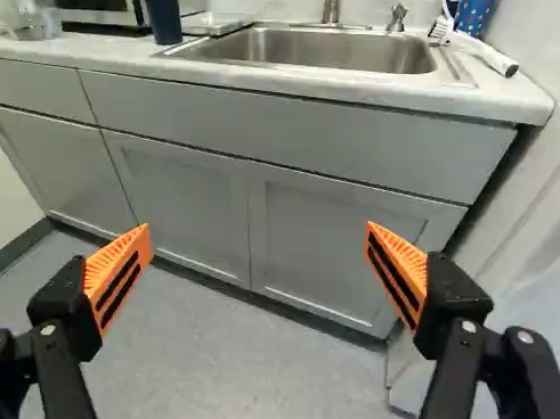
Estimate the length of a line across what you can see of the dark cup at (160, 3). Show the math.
Actual span ≈ 7.6 cm
Opposite edges: (147, 5), (177, 2)
Span in pixels = √((177 - 147)² + (5 - 2)²) = 30 px
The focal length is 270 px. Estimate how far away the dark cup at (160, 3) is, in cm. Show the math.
Distance = focal length × actual span / span in pixels = 270 × 7.6 / 30 = 68.4 cm
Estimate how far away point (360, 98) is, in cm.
46.8
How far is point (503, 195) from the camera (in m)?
0.46
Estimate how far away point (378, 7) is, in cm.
87.8
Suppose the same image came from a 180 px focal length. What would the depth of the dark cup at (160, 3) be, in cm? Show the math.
Distance = focal length × actual span / span in pixels = 180 × 7.6 / 30 = 45.6 cm
